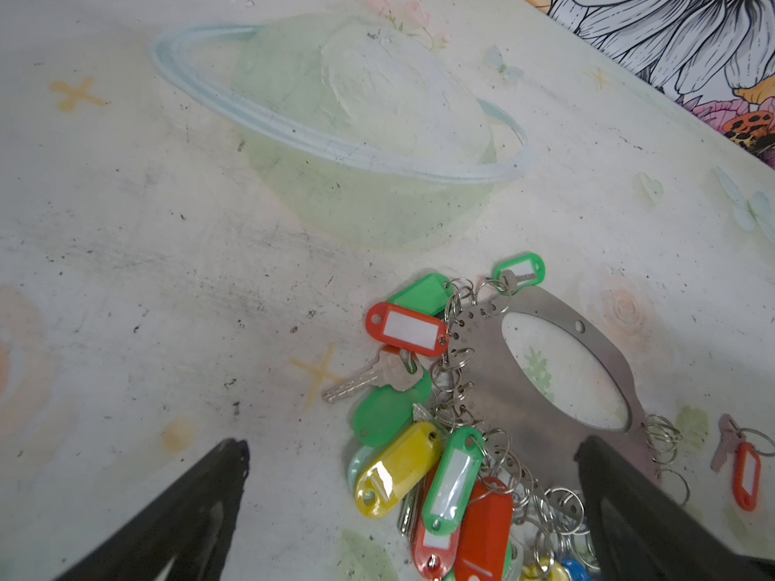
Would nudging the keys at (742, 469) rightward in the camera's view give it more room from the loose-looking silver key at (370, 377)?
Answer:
yes
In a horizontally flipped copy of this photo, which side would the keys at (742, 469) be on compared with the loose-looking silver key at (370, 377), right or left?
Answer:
left
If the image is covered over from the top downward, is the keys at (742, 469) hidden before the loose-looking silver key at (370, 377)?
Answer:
no
